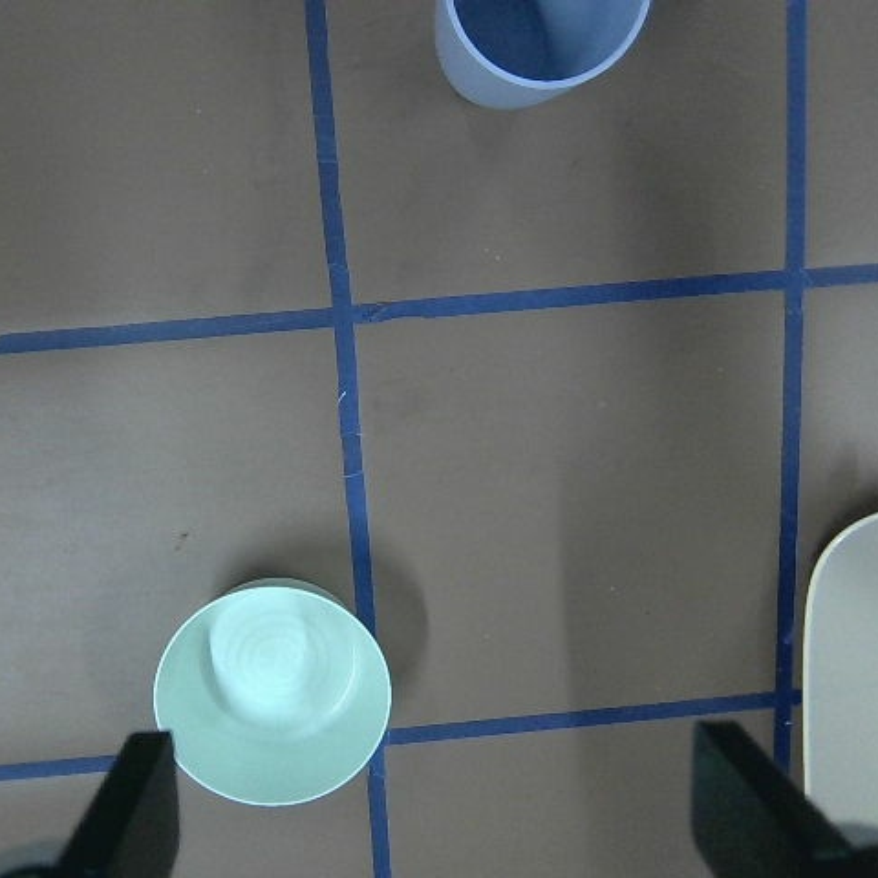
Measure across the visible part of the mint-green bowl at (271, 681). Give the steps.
Actual size ≈ 11.6 cm
Edges: (221, 596), (325, 794)
Size in the image = sqrt((325 - 221)^2 + (794 - 596)^2) = 224 px
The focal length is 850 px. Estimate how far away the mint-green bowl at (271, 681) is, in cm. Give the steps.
Depth = focal length * actual size / size in the image = 850 * 11.6 / 224 = 44.0 cm
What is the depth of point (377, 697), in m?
0.445
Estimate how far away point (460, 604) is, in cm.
46.8
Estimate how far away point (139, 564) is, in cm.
45.6
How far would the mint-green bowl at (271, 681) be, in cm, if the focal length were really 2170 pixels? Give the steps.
Depth = focal length * actual size / size in the image = 2170 * 11.6 / 224 = 112.4 cm
